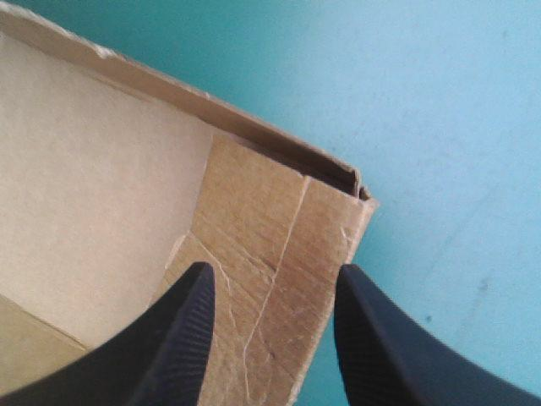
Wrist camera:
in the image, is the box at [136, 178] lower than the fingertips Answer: No.
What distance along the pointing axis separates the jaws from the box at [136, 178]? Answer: The fingertips would come level with the box after a forward move of 17.2 centimetres.
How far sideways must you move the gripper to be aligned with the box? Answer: To be in line with the box, the fingertips should slide 9.5 centimetres left.
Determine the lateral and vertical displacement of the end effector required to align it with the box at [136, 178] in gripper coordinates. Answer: The sideways and vertical offset from the gripper's axis to the box at [136, 178] is 9.5 centimetres left and 2.7 centimetres down.
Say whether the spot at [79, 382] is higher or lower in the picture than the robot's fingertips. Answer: The spot at [79, 382] is lower in the picture.
